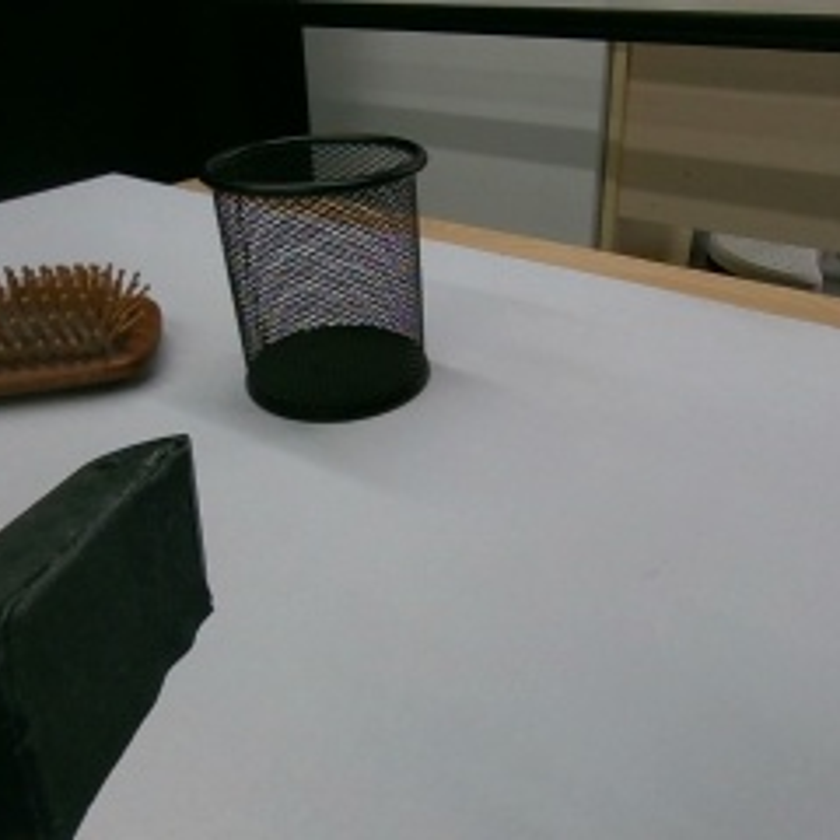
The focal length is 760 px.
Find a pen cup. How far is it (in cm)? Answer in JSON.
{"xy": [316, 194], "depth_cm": 27.3}
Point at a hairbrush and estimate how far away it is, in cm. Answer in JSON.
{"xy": [50, 327], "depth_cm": 35.9}
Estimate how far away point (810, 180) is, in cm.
131.6
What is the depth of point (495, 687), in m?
0.204
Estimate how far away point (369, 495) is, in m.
0.276
